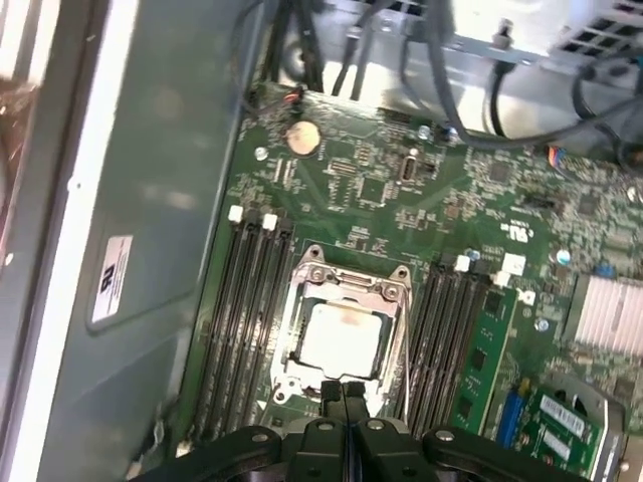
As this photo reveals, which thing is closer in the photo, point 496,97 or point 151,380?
point 151,380

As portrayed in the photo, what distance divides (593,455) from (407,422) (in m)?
0.099

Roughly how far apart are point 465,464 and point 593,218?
8.22 inches

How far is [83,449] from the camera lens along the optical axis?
151mm

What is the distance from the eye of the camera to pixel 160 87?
0.131 meters

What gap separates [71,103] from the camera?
0.323 ft

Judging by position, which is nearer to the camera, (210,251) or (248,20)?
(248,20)

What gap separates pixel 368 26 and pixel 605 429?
10.10 inches

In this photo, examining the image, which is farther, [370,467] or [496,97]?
[496,97]

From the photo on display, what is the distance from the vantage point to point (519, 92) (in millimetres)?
255

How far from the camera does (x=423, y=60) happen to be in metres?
0.256

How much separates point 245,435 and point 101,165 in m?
0.079

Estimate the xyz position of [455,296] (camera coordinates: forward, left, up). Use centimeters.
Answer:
(24.4, -8.3, -3.1)

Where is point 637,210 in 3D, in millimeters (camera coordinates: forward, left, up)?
(243, -197, 22)

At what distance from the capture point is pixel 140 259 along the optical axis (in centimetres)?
15.8

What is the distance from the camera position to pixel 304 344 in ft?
0.794

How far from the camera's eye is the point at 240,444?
101mm

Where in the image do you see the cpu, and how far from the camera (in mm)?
[342,336], 241 mm
